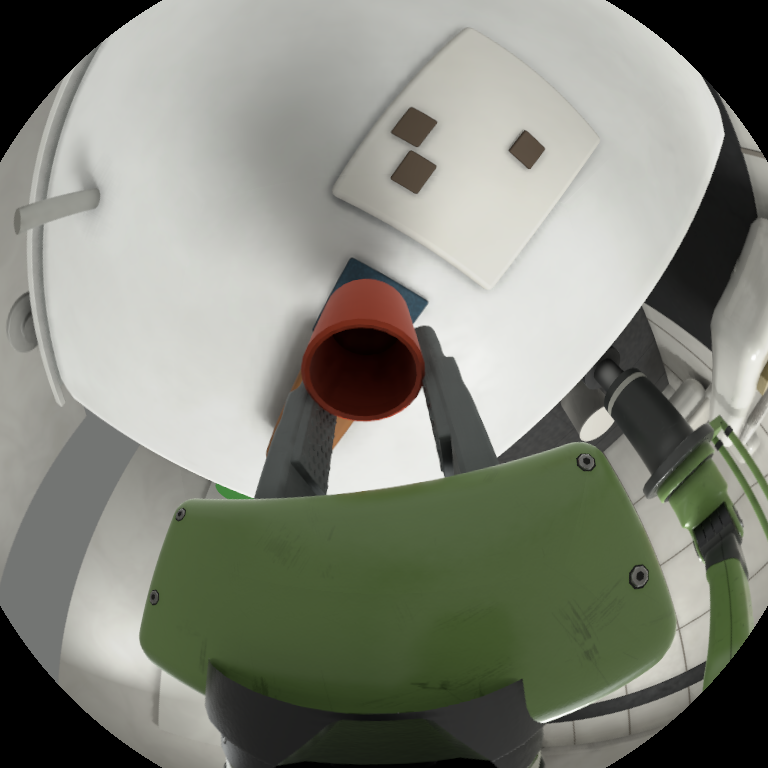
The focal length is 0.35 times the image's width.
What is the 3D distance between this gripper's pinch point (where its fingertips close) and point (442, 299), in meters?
0.065

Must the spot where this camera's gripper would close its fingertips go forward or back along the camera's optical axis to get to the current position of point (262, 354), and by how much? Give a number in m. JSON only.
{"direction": "forward", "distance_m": 0.050}

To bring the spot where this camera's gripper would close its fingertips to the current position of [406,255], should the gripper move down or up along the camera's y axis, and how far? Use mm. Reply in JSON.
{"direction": "up", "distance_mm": 60}

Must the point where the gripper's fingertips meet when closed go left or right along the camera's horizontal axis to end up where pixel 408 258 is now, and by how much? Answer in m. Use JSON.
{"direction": "right", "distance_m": 0.021}

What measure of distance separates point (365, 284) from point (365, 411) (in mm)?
55

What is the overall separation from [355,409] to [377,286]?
54mm

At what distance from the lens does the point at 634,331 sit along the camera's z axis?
1.091m

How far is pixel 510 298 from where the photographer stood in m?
0.172

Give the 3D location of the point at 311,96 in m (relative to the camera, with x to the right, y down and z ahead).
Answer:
(-0.043, -0.170, 0.087)

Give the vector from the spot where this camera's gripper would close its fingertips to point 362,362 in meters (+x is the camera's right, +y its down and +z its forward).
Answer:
(-0.006, 0.010, -0.009)

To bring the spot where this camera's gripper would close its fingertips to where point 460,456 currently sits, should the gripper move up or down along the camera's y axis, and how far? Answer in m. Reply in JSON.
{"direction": "down", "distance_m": 0.039}

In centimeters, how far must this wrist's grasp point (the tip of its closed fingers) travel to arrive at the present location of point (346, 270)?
5.5

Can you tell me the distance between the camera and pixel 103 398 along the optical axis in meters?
0.217

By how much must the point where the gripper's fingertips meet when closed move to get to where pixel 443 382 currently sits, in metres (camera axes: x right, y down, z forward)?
(0.025, 0.020, -0.057)

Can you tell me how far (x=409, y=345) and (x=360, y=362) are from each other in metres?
0.054

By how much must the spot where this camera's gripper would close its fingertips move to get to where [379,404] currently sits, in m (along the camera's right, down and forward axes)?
(0.003, 0.029, -0.036)

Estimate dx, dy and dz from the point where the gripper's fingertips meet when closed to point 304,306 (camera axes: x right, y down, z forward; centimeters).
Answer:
(-5.0, -3.3, 2.9)

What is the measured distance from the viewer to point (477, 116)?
9.1 cm

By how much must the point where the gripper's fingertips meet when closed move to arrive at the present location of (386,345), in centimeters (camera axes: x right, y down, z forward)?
(0.7, 0.1, -0.6)

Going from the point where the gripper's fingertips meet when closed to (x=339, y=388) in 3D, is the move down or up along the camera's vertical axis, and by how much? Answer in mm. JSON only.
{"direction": "down", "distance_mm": 23}
